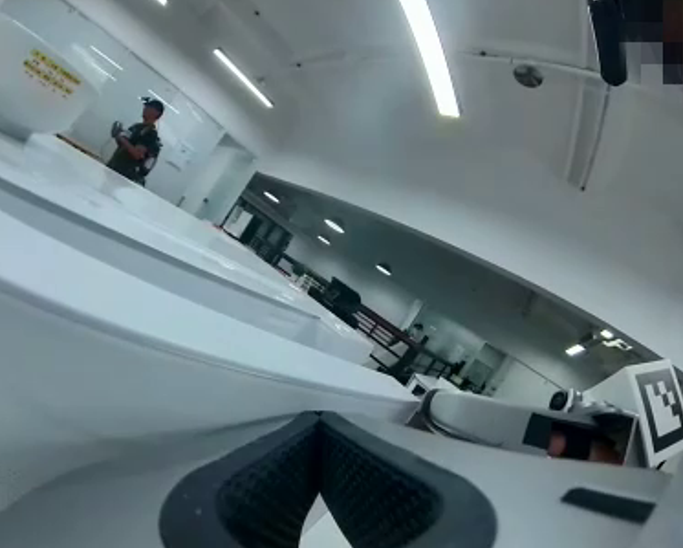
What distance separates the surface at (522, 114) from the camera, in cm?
247 cm
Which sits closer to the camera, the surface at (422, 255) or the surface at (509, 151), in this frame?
the surface at (509, 151)
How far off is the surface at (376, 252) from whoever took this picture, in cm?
516 cm
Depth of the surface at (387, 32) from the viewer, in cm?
259 cm
